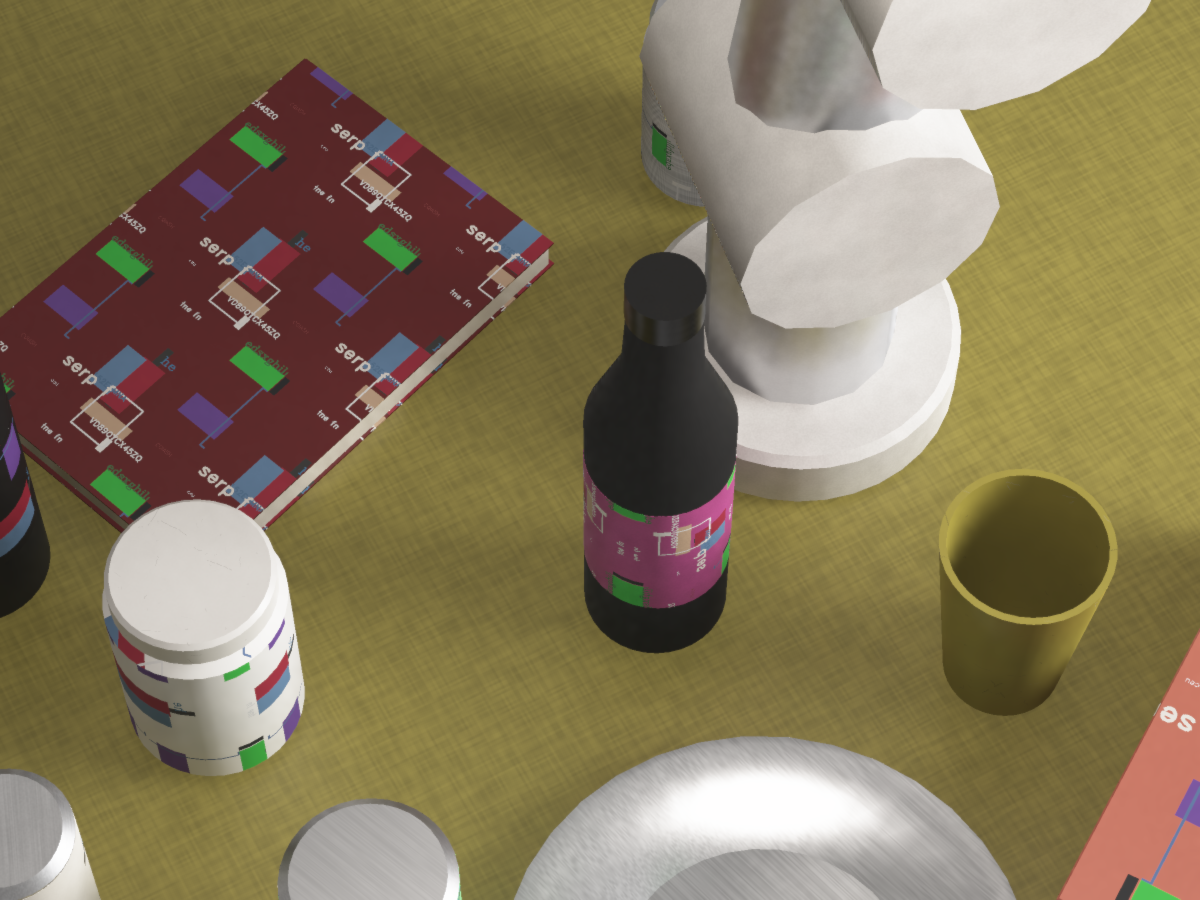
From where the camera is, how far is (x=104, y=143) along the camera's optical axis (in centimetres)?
153.5

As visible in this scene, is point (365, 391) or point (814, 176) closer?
point (814, 176)

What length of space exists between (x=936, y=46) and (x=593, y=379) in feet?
1.238

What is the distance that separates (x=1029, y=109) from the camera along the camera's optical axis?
1.546 metres

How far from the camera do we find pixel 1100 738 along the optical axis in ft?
4.534

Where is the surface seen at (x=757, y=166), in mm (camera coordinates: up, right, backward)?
(107, 59, -1271)

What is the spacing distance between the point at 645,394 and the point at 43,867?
0.280m

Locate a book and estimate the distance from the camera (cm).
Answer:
[259,309], 146.9 cm

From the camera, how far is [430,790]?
137.0 centimetres

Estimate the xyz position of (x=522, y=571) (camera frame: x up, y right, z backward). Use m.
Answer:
(-0.051, -0.033, -1.422)

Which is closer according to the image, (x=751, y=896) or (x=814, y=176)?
(x=814, y=176)

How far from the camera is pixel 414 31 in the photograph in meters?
1.568

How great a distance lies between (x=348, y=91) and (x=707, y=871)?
410mm

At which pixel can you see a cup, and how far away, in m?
[1019, 571], 1.382 m

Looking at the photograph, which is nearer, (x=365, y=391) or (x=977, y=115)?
(x=365, y=391)

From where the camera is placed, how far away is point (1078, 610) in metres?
1.299

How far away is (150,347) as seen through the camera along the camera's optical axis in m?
1.459

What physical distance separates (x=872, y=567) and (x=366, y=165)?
0.295 meters

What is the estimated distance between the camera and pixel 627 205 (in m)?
1.518
